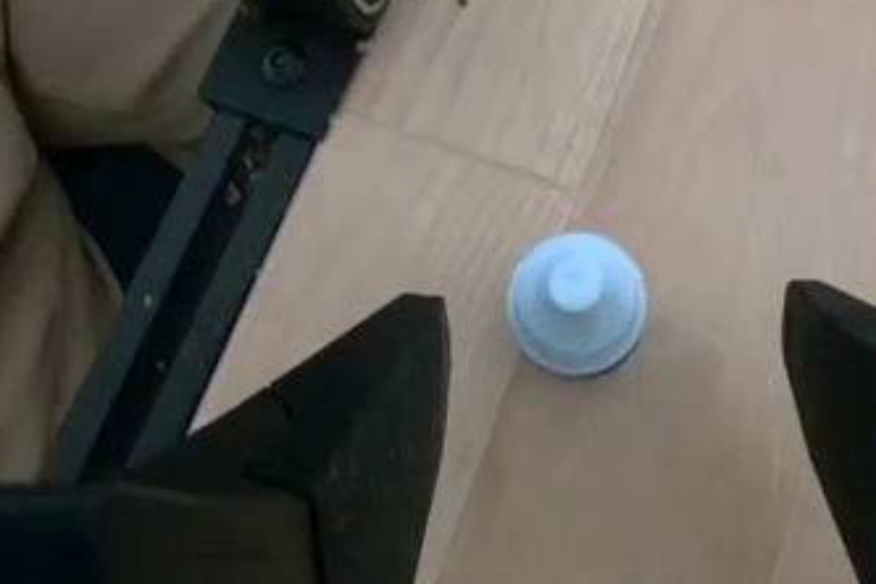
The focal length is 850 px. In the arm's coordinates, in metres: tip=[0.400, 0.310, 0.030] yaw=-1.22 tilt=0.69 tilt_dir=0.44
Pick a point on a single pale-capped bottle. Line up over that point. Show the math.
Single pale-capped bottle: pixel (580, 309)
Spot straight below the gripper: (620, 313)
Offset right in the image ≈ -0.005 m
Offset up in the image ≈ -0.002 m
Image right, in the arm's axes = (cos(yaw), sin(yaw)) = (cos(-1.22), sin(-1.22)) = (0.344, -0.939)
Image up, in the arm's axes = (-sin(yaw), cos(yaw)) = (0.939, 0.344)
Move = offset right × image right + offset up × image up = -0.005 × (0.344, -0.939) + (-0.002) × (0.939, 0.344) = (-0.004, 0.004) m
Target = tip + move = (0.400, 0.310) + (-0.004, 0.004) = (0.396, 0.314) m
Length of the move = √((-0.004)² + 0.004²) = 0.006 m
Already lined up (within 0.02 m)? 0.006 < 0.02, so yes
